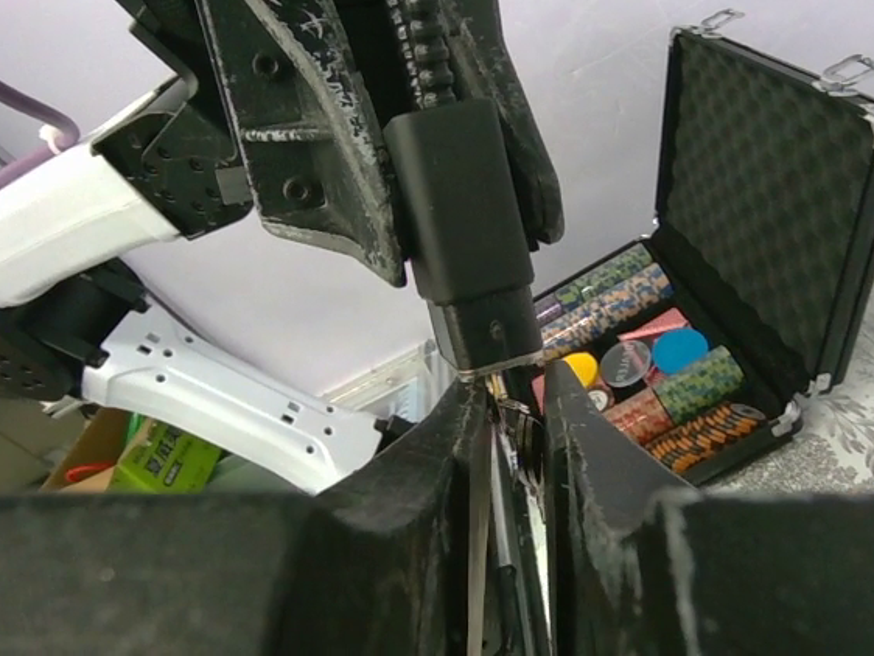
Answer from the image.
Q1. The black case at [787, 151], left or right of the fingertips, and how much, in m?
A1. right 0.194 m

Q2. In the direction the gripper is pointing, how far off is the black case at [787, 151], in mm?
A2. 308 mm

